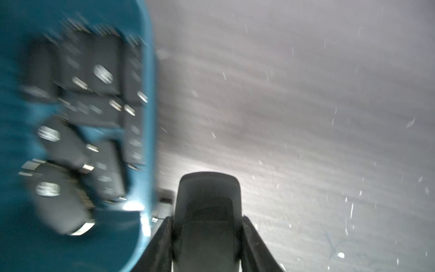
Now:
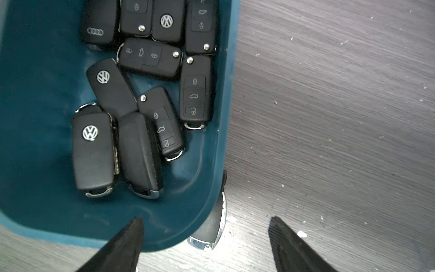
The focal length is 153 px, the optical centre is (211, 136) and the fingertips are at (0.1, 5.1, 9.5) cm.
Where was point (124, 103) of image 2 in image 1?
[77, 155]
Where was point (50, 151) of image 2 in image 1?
[14, 207]
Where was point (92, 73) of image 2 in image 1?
[40, 130]
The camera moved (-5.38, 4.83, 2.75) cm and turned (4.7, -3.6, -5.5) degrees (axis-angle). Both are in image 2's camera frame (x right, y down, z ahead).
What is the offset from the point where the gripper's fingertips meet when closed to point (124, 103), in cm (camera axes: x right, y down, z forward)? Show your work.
Same point in image 1: (77, 155)
Lens distortion: small
With the camera's turn undone = (77, 155) rotated by (-4.7, 3.6, 5.5) degrees = (90, 155)
Parallax in y = 155 - 103 = 52 px
Pixels from centre = 155 - 136 = 19 px
Depth = (focal length × move down - pixels from centre × move ahead) / parallax = (153 × 4.83 - 19 × 2.75) / 52 = (738.99 - 52.25) / 52 = 686.74 / 52 = 13.2 cm
Right of the camera ≈ -7.6 cm
Down from the camera ≈ -2.7 cm
From the fingertips = (right, down, depth) - fingertips = (-7.6, -2.7, 13.2) - (0.1, 5.1, 9.5) = (-7.7, -7.8, 3.7) cm
Between the fingers? no
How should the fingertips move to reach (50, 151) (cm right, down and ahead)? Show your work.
Same point in image 1: (14, 207)
Lens distortion: small, but non-square pixels can throw off triangulation
Depth by eye ≈ 12.9 cm
Right of the camera ≈ -13.7 cm
Down from the camera ≈ 1.1 cm
From the fingertips = (right, down, depth) - fingertips = (-13.7, 1.1, 12.9) - (0.1, 5.1, 9.5) = (-13.8, -4.0, 3.4) cm
Between the fingers? no
